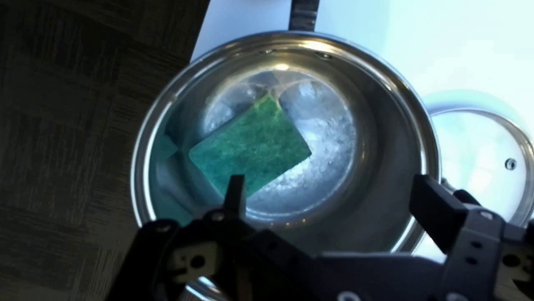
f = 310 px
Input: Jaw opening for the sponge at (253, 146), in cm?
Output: 8.3 centimetres
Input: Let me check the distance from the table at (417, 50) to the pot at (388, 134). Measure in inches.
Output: 3.3 inches
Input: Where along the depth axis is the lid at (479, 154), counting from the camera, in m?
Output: 0.280 metres
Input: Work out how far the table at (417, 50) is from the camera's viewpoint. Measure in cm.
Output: 25.2 centimetres
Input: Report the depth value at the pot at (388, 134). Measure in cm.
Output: 22.4 centimetres
